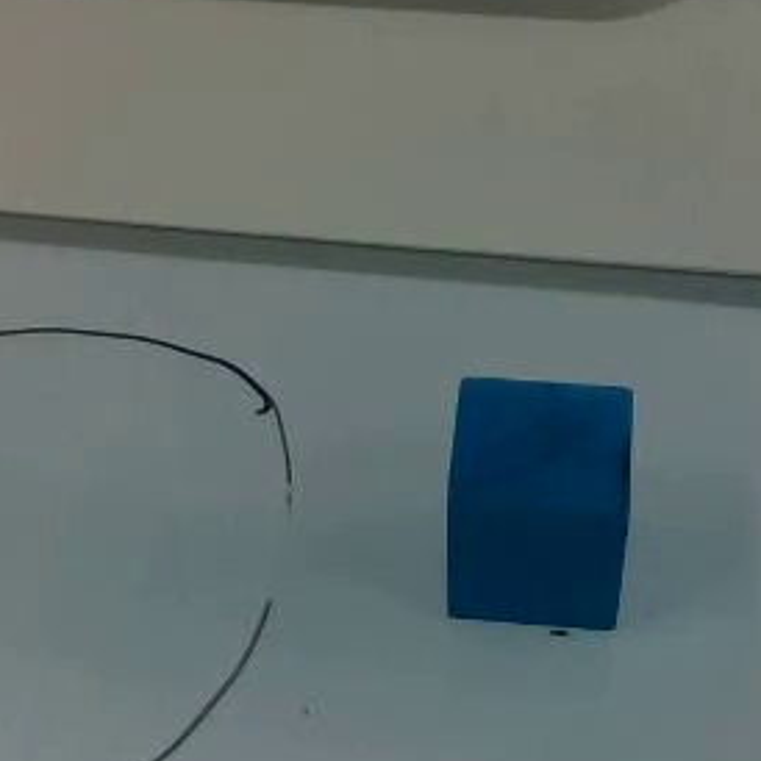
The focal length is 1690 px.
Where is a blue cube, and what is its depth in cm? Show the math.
Position in the image: (540, 498)
Edges: (531, 624), (545, 380)
Apparent span = sqrt((545 - 531)^2 + (624 - 380)^2) = 244 px
Physical span ≈ 6.8 cm
Depth = focal length * physical span / apparent span = 1690 * 6.8 / 244 = 47.1 cm
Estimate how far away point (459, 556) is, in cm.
46.3
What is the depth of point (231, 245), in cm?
60.3
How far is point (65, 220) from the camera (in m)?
0.62
